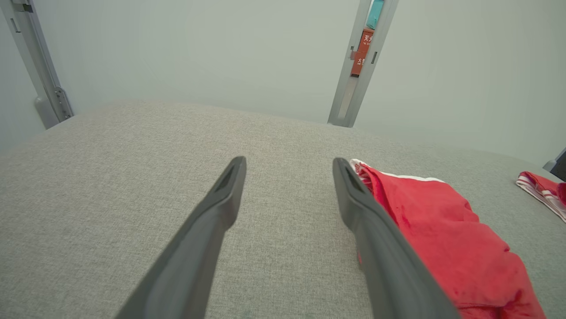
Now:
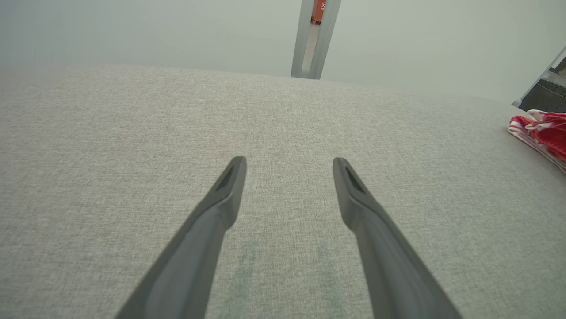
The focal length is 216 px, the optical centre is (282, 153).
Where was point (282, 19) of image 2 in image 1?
[325, 77]
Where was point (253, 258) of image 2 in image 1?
[305, 236]
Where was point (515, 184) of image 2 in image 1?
[511, 224]
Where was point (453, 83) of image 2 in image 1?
[482, 139]
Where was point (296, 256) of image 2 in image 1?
[332, 240]
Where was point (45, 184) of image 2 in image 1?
[180, 177]
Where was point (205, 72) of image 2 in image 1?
[268, 116]
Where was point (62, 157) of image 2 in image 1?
[187, 163]
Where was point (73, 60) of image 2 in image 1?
[160, 95]
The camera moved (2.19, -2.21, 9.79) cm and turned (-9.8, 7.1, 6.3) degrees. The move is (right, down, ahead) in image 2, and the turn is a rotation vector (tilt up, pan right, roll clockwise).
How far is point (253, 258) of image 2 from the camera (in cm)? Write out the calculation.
In image 1: (305, 236)
Lens distortion: small
Corrected for the turn = (305, 236) rotated by (9.8, -7.1, -6.3) degrees = (284, 194)
Disparity in y = 194 − 258 = -64 px
Pixels from centre = 194 − 153 = 41 px
Depth = (focal length × move down − pixels from centre × move ahead) ÷ disparity = (216 × (-2.21) − 41 × 9.79) ÷ (-64) = (-477.36 − 401.39) ÷ (-64) = -878.75 ÷ (-64) = 13.7 cm
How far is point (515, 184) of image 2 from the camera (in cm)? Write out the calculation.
In image 1: (511, 224)
Lens distortion: too large to triangulate
Depth ≈ 22.8 cm
